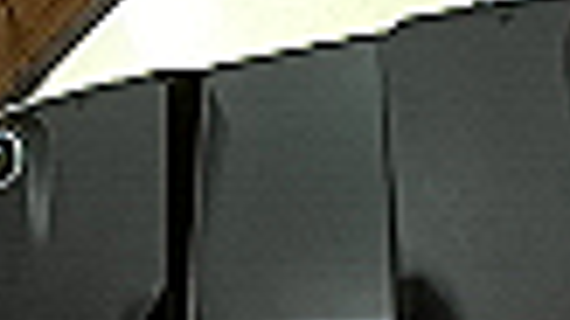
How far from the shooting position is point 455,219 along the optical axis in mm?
409

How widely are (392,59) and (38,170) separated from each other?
33.5cm

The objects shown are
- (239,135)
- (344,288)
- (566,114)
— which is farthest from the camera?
(239,135)

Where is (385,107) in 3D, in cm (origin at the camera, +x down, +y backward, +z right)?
(-3.9, -46.5, 7.6)

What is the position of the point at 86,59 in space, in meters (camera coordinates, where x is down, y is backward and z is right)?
(-0.148, -0.947, -0.287)

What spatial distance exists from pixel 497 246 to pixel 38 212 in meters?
0.40

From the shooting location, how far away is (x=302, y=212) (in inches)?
19.76

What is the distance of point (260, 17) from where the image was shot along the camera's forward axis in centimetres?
82.6

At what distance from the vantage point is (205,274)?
520 mm

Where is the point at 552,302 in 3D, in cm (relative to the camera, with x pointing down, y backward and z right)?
(8.9, -37.7, 16.6)

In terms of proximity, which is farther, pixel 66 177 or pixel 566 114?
pixel 66 177

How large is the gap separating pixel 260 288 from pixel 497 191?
200 millimetres

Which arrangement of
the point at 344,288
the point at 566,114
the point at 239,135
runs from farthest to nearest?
the point at 239,135, the point at 344,288, the point at 566,114

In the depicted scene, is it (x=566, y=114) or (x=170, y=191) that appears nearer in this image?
(x=566, y=114)

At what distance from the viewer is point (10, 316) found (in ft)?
1.84

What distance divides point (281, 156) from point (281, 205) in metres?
0.04

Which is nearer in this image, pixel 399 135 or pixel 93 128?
pixel 399 135

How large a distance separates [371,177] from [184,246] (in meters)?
0.17

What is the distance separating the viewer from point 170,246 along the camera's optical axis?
518mm

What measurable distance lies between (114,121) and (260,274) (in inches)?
7.45

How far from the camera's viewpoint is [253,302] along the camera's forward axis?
0.50 meters

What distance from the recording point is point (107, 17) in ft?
3.08

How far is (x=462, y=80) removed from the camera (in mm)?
426
